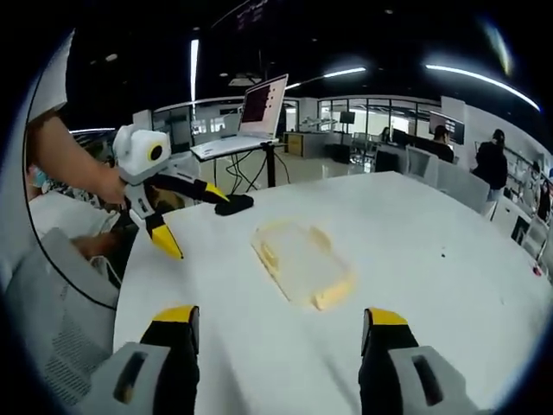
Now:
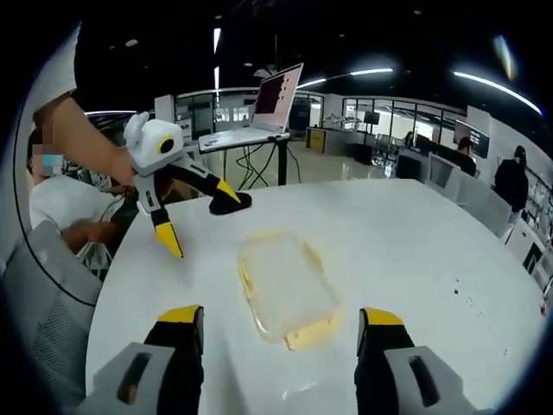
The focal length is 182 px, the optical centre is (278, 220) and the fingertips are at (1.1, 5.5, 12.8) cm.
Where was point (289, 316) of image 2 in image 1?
[311, 284]
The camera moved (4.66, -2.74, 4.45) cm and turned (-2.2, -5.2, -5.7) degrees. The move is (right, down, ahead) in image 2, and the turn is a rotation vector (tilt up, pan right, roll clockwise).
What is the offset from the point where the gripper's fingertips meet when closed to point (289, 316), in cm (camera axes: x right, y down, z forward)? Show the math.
In image 1: (311, 284)
Lens distortion: too large to triangulate
Estimated depth ≈ 19.3 cm
Right of the camera ≈ 1.3 cm
Down from the camera ≈ 11.3 cm
From the fingertips = (right, down, depth) − fingertips = (1.3, 11.3, 19.3) − (1.1, 5.5, 12.8) = (0.2, 5.8, 6.5) cm
Between the fingers? no
